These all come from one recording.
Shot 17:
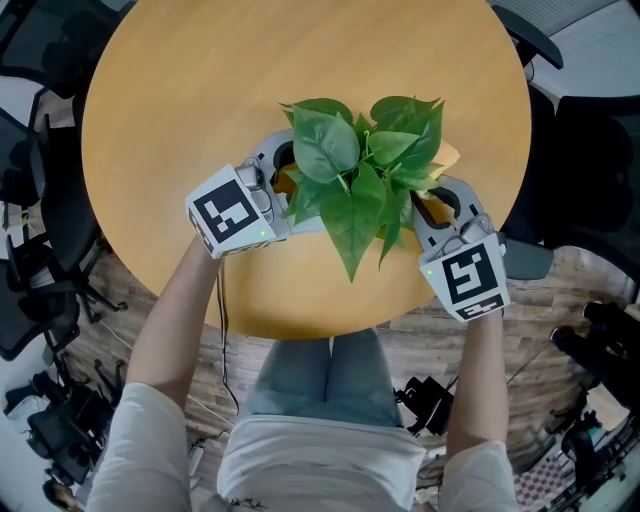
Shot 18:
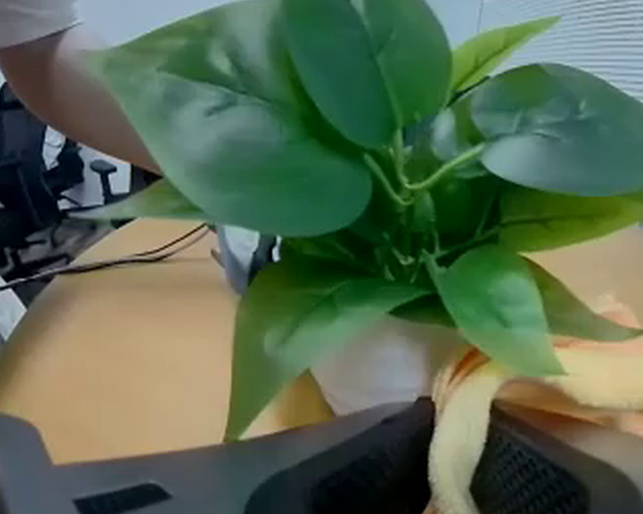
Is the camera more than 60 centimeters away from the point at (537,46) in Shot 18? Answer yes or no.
Yes
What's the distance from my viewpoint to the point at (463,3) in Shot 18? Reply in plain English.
127.0 centimeters or so.
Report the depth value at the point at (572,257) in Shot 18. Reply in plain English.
It's roughly 32.9 centimeters from the lens.
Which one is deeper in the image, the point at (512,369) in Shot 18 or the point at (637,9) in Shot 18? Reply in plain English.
Looks like the point at (637,9) in Shot 18.
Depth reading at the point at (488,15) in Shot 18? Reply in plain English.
Maybe 107.9 centimeters.
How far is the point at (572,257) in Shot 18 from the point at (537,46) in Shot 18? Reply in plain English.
Roughly 104.1 centimeters in a straight line.
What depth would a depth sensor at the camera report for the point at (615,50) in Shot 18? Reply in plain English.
It's about 50.7 centimeters away.
